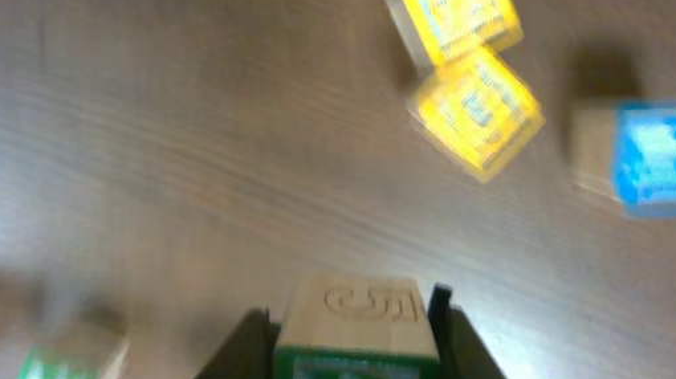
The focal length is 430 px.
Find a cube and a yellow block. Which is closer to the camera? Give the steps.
Cube: at (355, 349), depth ≈ 7.3 cm
Yellow block: at (476, 108), depth ≈ 12.8 cm
Comparison: 7.3 < 12.8
Closer to the camera: cube
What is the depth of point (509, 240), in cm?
16.8
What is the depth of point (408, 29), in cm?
15.1
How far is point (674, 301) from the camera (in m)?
0.173
